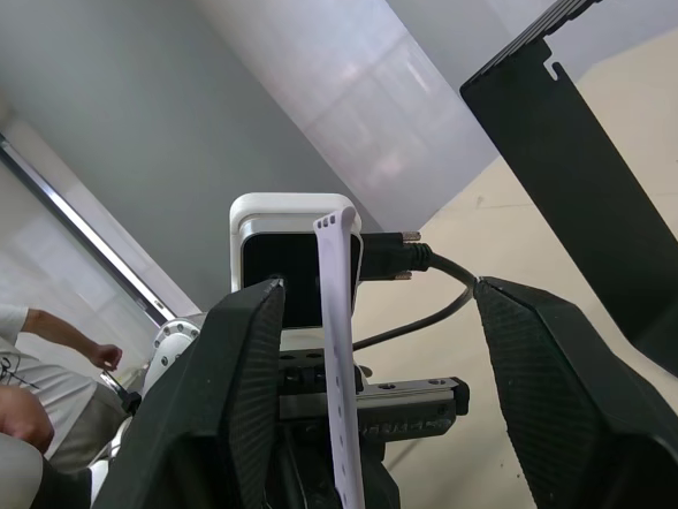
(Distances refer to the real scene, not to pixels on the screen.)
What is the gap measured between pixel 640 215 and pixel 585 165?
0.04 metres

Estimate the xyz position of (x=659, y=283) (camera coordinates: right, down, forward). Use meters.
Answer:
(0.158, 0.014, 0.223)

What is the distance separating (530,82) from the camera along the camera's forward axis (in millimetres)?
190

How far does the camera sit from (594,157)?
20.5 centimetres

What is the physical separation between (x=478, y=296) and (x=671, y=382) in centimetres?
18.9

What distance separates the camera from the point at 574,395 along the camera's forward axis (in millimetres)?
63

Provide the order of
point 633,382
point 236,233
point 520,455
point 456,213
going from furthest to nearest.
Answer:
point 456,213, point 236,233, point 520,455, point 633,382

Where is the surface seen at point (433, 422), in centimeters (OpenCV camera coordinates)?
(3.4, 6.0, 16.3)

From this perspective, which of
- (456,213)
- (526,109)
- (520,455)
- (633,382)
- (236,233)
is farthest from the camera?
(456,213)

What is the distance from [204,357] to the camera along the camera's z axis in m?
0.07

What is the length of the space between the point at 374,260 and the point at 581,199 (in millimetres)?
112

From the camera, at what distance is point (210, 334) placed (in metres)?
0.07

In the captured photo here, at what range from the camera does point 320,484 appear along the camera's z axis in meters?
0.13

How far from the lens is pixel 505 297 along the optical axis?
0.09 m

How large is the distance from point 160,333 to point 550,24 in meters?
0.24

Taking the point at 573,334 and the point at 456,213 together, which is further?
the point at 456,213

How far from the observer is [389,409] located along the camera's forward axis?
0.520 feet

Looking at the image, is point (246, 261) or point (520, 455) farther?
point (246, 261)

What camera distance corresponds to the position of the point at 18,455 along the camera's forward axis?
281 mm

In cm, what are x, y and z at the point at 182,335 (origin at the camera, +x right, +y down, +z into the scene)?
(-8.8, 4.6, 25.5)

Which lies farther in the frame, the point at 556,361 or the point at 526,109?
the point at 526,109

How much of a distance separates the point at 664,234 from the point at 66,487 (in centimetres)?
38.1

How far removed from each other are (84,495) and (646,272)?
0.36m
